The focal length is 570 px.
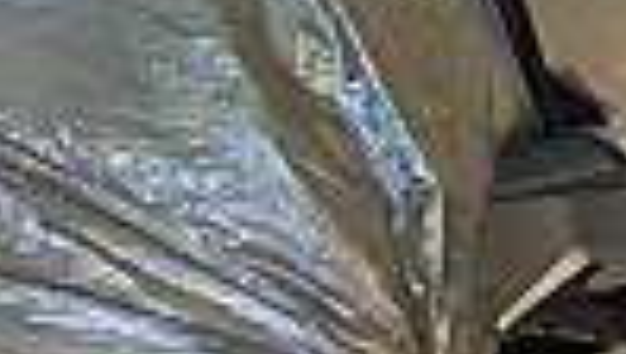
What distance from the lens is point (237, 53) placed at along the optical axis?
0.156m

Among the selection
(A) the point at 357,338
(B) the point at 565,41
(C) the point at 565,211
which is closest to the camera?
(A) the point at 357,338

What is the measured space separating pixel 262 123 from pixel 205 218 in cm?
2.8

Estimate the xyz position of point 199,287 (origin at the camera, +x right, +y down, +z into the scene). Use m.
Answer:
(-0.028, 0.027, 0.142)

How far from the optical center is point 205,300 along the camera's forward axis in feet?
0.461

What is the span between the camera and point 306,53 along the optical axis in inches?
6.30

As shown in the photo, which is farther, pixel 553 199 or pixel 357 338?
pixel 553 199

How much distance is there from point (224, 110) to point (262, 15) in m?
0.031

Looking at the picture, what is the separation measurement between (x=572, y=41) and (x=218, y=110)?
442 mm

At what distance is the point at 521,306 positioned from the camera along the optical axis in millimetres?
287

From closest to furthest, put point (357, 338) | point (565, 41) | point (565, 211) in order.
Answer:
point (357, 338), point (565, 211), point (565, 41)

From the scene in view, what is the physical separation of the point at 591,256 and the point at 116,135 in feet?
0.728

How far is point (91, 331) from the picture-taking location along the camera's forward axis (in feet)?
0.476

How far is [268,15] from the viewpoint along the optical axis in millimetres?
162

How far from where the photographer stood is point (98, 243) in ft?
0.493

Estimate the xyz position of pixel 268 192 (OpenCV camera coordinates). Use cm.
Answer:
(-1.1, 0.4, 14.4)

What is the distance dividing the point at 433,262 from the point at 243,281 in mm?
46

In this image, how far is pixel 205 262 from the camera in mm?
143

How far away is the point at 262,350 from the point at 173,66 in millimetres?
80

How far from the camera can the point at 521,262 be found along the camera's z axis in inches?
11.41

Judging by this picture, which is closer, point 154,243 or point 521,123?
point 154,243

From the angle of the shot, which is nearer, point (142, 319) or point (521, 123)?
point (142, 319)

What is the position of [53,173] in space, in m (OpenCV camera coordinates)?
(-0.071, -0.001, 0.158)
